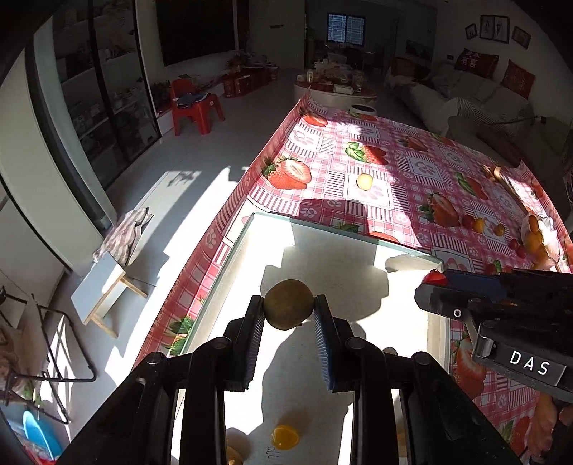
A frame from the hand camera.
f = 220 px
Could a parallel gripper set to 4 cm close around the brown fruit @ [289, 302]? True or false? true
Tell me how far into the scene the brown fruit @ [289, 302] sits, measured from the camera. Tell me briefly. The range from the camera to the brown fruit @ [289, 302] is 10.7 cm.
